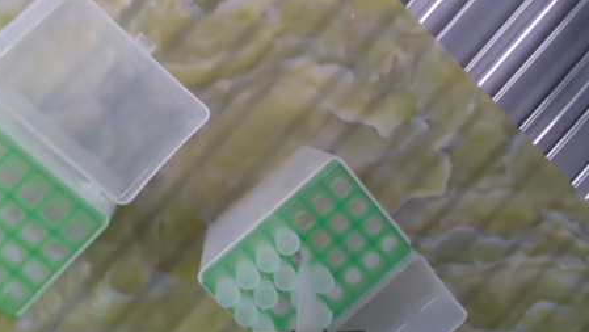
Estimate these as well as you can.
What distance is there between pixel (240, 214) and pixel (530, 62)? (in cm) Approx. 30.4 centimeters.
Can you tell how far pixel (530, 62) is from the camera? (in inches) Approx. 21.4 inches.
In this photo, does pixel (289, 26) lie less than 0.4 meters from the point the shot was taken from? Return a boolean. False
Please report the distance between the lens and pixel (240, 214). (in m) Approx. 0.466 meters.
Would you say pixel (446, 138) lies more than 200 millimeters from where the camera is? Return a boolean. True
